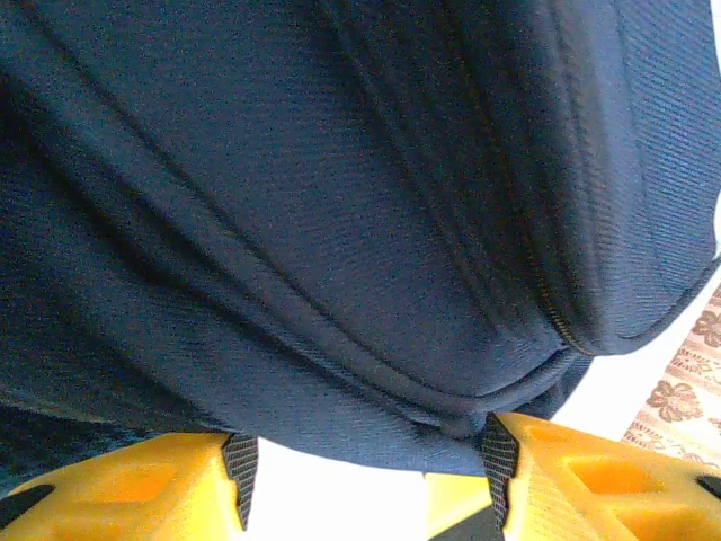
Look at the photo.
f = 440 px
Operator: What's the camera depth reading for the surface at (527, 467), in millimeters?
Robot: 71
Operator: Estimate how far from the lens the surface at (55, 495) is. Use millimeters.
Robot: 61
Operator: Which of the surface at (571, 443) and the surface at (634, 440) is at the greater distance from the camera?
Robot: surface at (634, 440)
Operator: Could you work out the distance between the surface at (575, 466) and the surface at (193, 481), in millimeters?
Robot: 59
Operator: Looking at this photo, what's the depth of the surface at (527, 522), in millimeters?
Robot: 72
